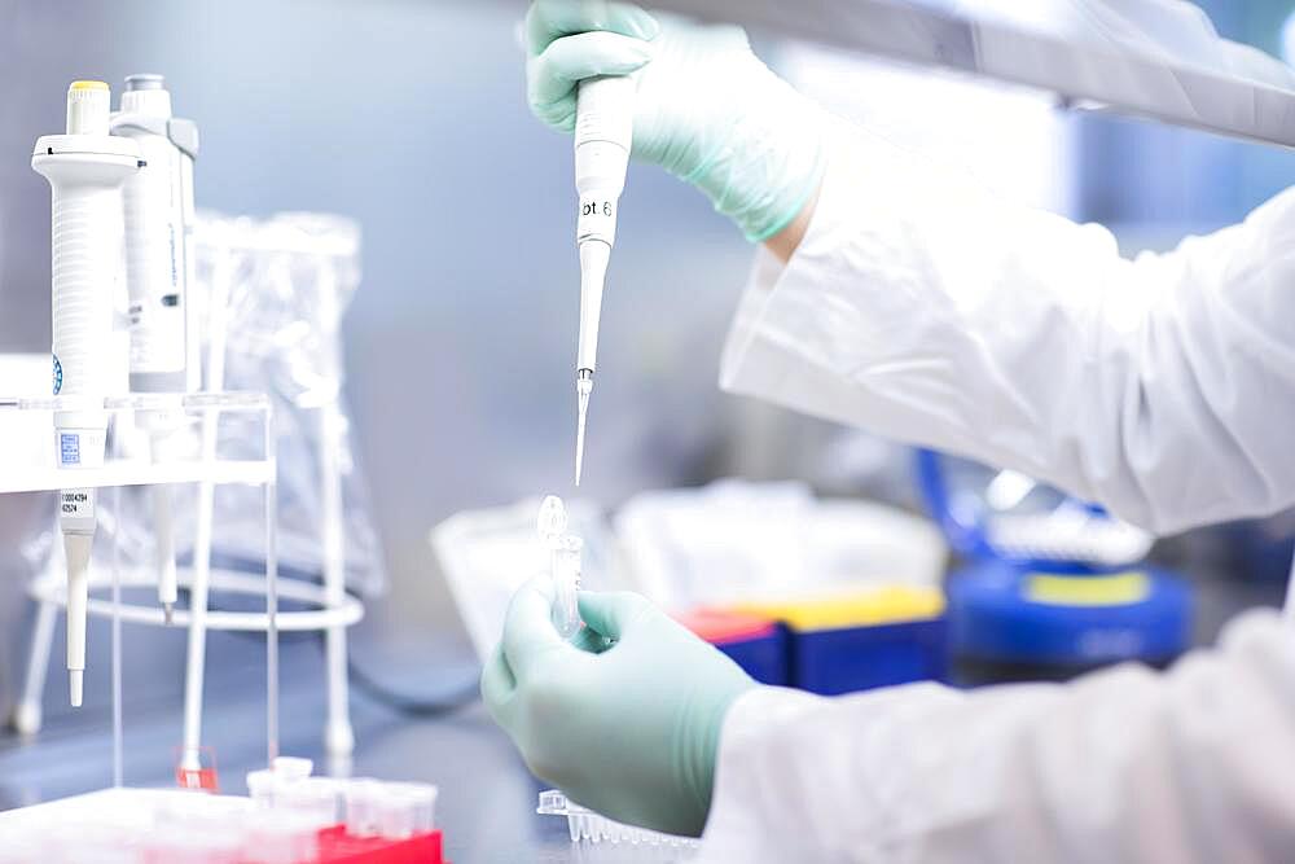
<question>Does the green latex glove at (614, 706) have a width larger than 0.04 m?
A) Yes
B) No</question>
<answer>A) Yes</answer>
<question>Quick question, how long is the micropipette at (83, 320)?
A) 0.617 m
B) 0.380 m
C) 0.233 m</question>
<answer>C) 0.233 m</answer>
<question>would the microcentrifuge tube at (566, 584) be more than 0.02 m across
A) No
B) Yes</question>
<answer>A) No</answer>
